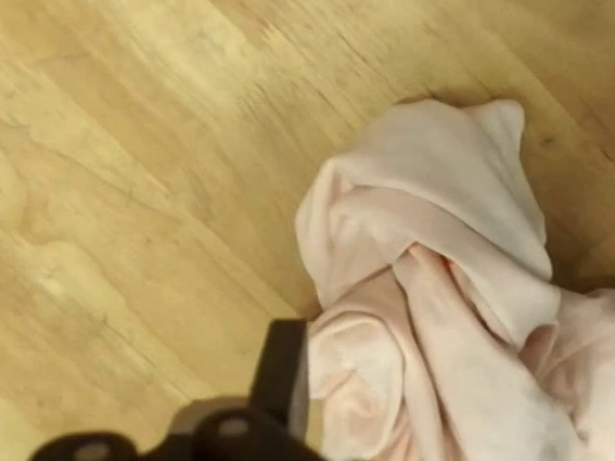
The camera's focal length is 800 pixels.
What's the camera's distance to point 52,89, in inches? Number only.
14.4
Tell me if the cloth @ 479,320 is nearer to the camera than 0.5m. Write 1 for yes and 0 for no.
1
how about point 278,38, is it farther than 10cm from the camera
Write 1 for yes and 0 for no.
1
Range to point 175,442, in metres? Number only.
0.120
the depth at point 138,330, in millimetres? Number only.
402
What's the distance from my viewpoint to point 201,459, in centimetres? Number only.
11.1
